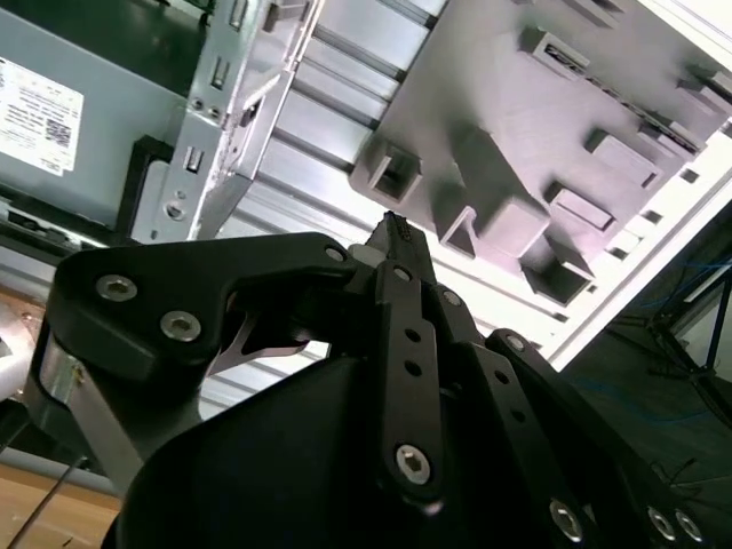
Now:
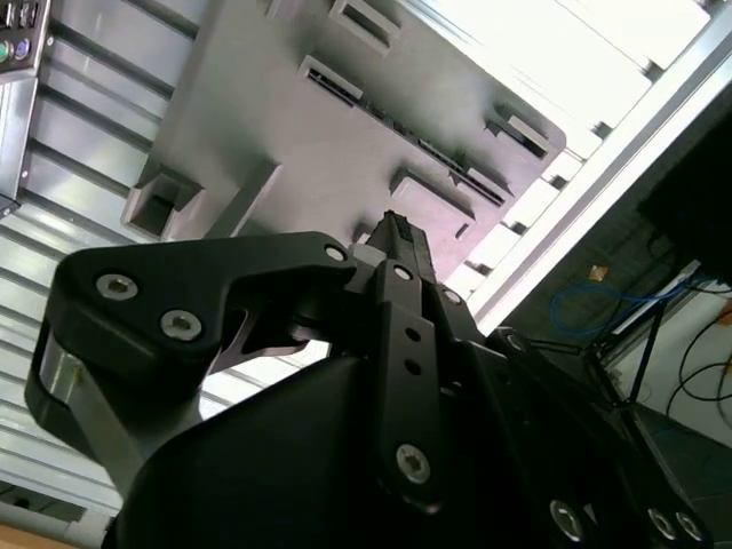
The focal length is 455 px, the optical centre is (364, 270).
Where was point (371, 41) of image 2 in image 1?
[603, 16]
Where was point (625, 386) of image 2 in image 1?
[694, 354]
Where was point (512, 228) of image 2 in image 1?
[684, 176]
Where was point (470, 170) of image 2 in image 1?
[673, 124]
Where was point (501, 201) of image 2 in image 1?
[696, 149]
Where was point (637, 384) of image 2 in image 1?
[713, 349]
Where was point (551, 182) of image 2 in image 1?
[725, 132]
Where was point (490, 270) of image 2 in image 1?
[660, 217]
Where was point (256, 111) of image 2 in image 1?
[478, 87]
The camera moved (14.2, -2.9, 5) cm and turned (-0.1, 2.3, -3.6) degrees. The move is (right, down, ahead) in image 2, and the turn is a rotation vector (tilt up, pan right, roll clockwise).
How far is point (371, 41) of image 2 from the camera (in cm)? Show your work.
In image 1: (603, 16)
Lens distortion: small
Without the rotation = (603, 16) rotated by (0.1, -2.3, 3.6) degrees = (595, 35)
Shift in x = 595 - 371 = 224 px
Pixels from centre = 595 - 364 = 231 px
Depth = (focal length * move right - pixels from centre * move ahead) / shift = (455 * 14.2 - 231 * 5) / 224 = (6461 - 1155) / 224 = 5306 / 224 = 23.7 cm
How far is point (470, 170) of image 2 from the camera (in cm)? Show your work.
In image 1: (673, 124)
Lens distortion: small
Without the rotation = (673, 124) rotated by (0.1, -2.3, 3.6) degrees = (655, 146)
Shift in x = 655 - 470 = 185 px
Pixels from centre = 655 - 364 = 291 px
Depth = (focal length * move right - pixels from centre * move ahead) / shift = (455 * 14.2 - 291 * 5) / 185 = (6461 - 1455) / 185 = 5006 / 185 = 27.1 cm
